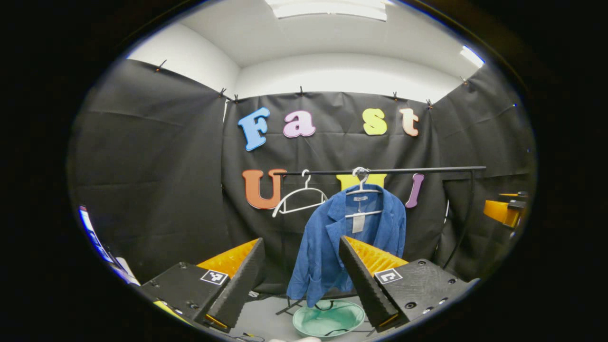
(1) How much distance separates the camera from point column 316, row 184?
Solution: About 93.1 cm.
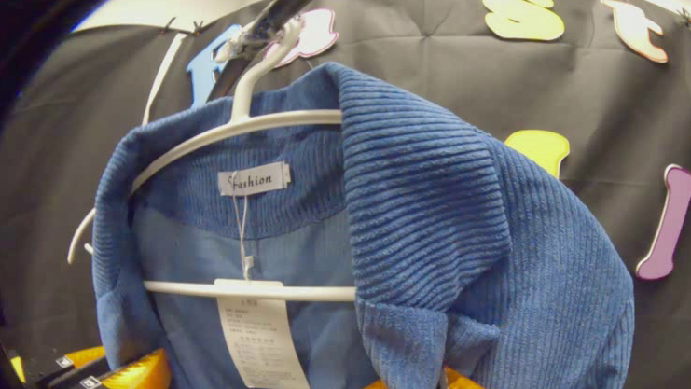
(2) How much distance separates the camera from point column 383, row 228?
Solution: About 9.9 cm.
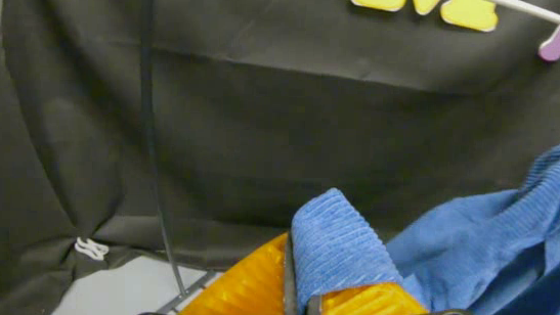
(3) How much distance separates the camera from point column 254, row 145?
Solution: About 73.6 cm.
